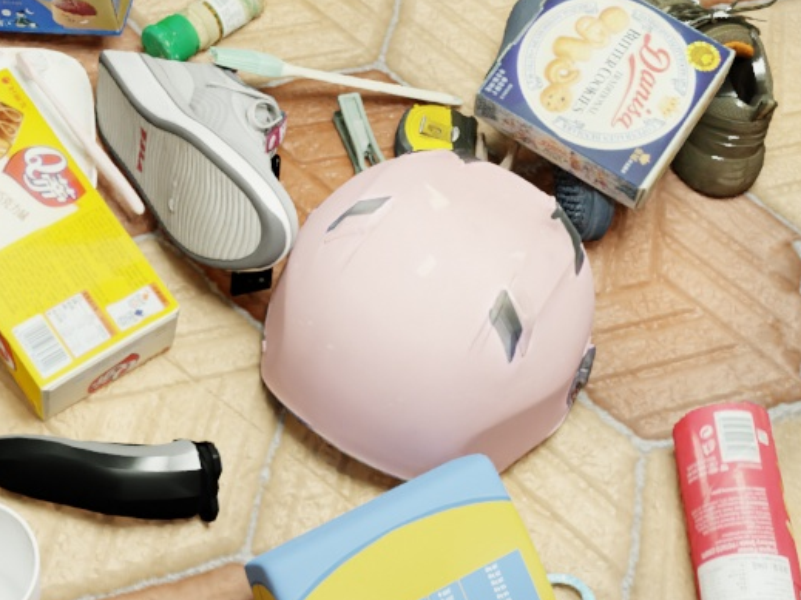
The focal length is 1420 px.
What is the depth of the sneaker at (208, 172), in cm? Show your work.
Edge pixels: (232, 76), (232, 293)
Real size across the line of sight ≈ 16.0 cm
Size in the image = 293 − 76 = 217 px
Depth = focal length × real size ÷ size in the image = 1420 × 16.0 ÷ 217 = 104.7 cm
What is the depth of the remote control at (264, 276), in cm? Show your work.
Edge pixels: (271, 157), (262, 290)
Real size across the line of sight ≈ 9.9 cm
Size in the image = √((271 − 262)² + (290 − 157)²) = 133 px
Depth = focal length × real size ÷ size in the image = 1420 × 9.9 ÷ 133 = 105.7 cm
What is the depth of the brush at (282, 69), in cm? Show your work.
Edge pixels: (209, 49), (459, 106)
Real size across the line of sight ≈ 20.5 cm
Size in the image = √((459 − 209)² + (106 − 49)²) = 256 px
Depth = focal length × real size ÷ size in the image = 1420 × 20.5 ÷ 256 = 113.7 cm
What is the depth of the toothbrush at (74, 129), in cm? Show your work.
Edge pixels: (15, 59), (143, 214)
Real size across the line of sight ≈ 15.3 cm
Size in the image = √((143 − 15)² + (214 − 59)²) = 201 px
Depth = focal length × real size ÷ size in the image = 1420 × 15.3 ÷ 201 = 108.1 cm
